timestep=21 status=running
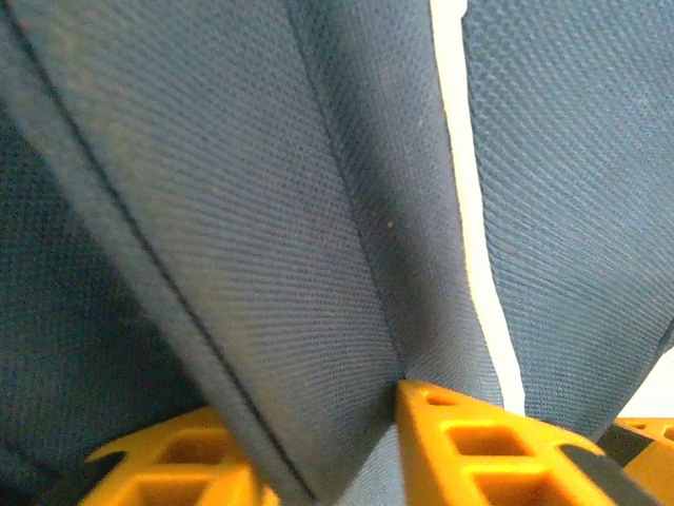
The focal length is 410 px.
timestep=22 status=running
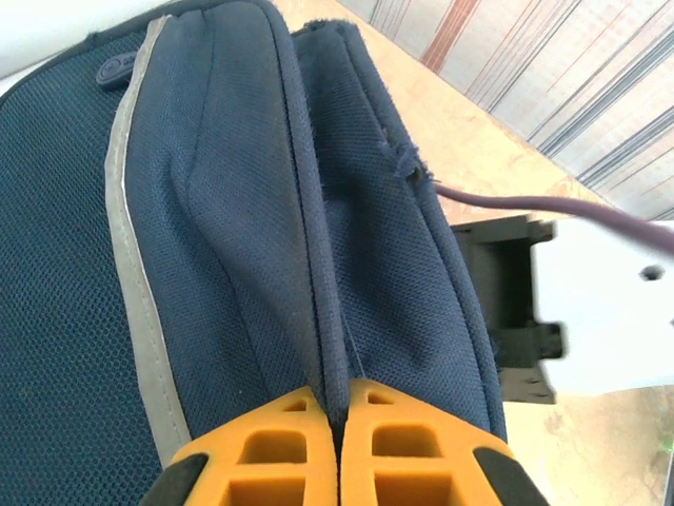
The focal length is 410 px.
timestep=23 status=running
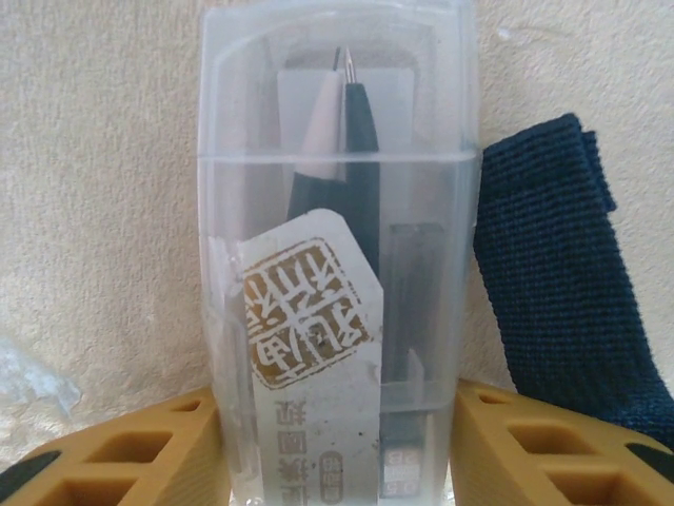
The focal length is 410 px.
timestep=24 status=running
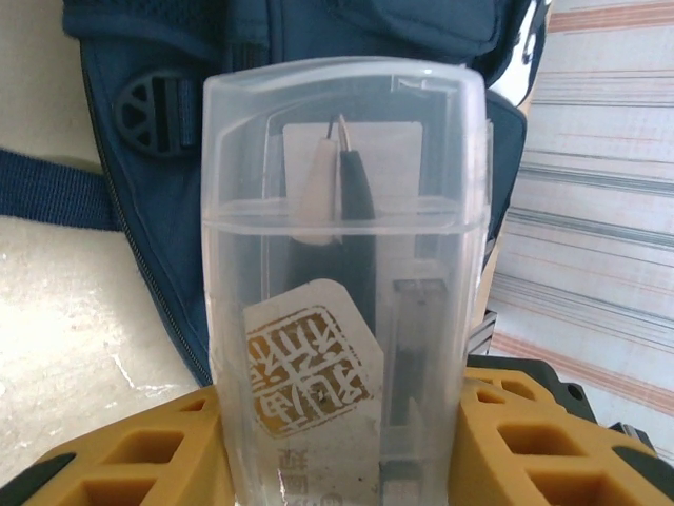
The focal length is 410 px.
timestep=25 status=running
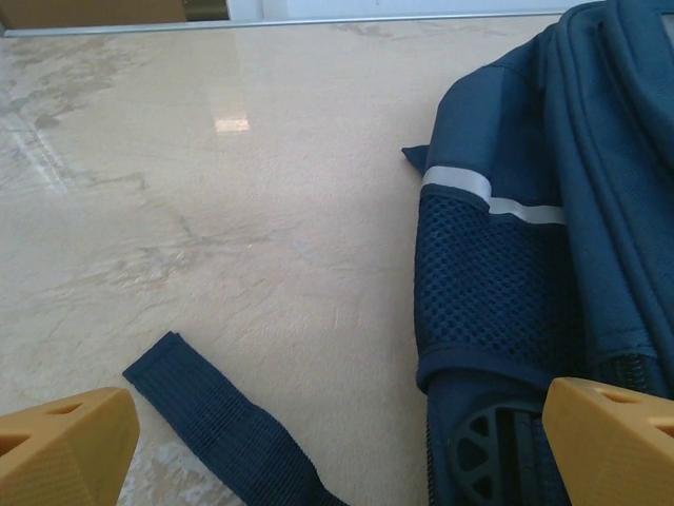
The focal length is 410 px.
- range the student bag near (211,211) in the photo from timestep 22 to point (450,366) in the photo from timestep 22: 7cm
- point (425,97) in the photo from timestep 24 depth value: 7cm
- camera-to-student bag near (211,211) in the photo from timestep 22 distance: 11cm
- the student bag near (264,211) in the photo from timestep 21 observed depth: 5cm
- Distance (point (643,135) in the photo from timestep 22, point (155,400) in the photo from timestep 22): 65cm
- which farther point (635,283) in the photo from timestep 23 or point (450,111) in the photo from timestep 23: point (635,283) in the photo from timestep 23
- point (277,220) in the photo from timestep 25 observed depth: 22cm
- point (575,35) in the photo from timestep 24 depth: 61cm
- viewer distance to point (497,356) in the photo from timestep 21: 10cm
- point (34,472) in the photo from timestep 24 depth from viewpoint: 6cm
